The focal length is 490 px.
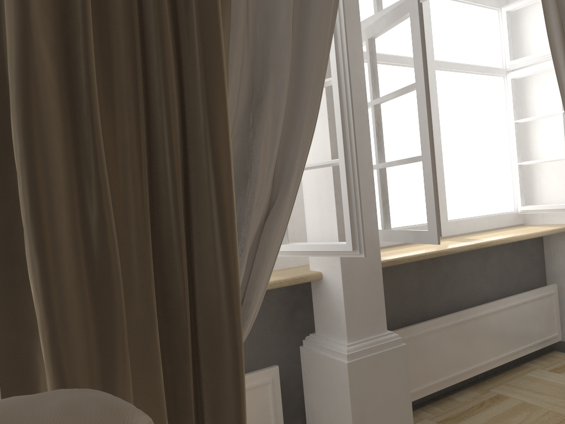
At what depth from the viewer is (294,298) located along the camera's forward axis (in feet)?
6.94

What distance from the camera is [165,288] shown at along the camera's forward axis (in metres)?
1.06

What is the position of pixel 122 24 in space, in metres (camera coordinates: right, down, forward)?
(-0.33, -0.39, 1.00)

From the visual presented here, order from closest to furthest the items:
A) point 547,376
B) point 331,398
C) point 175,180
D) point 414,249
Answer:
point 175,180 < point 331,398 < point 414,249 < point 547,376

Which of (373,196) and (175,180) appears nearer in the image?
(175,180)

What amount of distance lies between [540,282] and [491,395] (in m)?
0.95

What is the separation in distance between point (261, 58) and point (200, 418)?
0.88m

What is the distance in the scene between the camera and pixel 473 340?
2.57 metres

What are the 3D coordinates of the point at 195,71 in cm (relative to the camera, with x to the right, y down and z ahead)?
(-19, -30, 105)

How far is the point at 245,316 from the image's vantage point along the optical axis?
3.84ft

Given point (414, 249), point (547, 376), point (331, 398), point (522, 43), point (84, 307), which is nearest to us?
point (84, 307)

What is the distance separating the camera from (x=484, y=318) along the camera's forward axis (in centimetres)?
262

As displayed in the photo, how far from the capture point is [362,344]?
180 centimetres

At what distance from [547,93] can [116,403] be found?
3.25 m

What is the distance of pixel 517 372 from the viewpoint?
9.16 feet

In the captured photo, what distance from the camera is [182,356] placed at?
1052 millimetres

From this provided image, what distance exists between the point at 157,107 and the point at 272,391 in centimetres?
129

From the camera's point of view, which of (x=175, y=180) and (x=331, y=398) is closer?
(x=175, y=180)

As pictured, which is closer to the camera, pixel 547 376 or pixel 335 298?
pixel 335 298

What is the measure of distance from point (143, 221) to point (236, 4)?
569 millimetres

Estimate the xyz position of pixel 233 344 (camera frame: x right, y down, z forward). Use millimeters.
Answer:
(-104, 279, 1028)

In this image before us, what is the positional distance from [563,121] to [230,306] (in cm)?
265

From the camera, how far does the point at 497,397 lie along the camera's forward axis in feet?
8.16
